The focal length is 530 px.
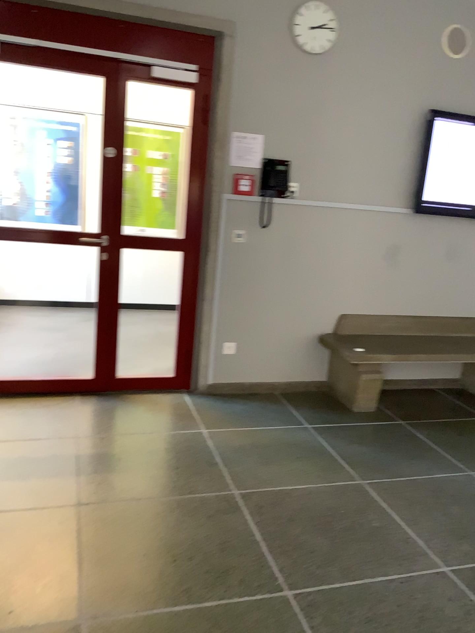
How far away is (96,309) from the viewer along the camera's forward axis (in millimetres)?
3490

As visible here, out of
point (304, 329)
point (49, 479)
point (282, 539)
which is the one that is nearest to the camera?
point (282, 539)

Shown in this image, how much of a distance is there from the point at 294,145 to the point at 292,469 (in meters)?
2.15

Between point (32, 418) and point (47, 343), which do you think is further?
point (47, 343)

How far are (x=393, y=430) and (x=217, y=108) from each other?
2.39 meters

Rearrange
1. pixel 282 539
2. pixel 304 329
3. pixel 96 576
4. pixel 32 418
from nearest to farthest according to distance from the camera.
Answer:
pixel 96 576 → pixel 282 539 → pixel 32 418 → pixel 304 329

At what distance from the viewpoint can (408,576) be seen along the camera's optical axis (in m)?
2.07

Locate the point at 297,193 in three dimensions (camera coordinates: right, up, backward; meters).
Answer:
(0.43, 0.82, -3.72)

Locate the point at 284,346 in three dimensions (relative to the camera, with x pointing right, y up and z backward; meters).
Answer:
(0.36, -0.28, -3.96)

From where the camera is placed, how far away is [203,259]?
3.64 metres

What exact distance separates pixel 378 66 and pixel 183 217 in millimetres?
1723

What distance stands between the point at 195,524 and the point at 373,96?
304 centimetres

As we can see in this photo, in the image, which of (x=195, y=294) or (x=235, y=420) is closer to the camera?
(x=235, y=420)

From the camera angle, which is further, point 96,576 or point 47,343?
point 47,343

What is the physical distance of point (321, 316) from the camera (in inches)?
157

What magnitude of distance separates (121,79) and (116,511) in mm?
2505

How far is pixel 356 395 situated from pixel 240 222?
1.43 m

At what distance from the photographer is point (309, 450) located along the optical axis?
3.06 meters

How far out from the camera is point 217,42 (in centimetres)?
336

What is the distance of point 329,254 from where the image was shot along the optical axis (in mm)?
3896

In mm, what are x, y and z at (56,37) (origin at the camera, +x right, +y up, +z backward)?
(-1058, 1605, -3104)

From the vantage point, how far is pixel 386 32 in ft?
11.9

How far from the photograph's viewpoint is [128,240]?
3.53m
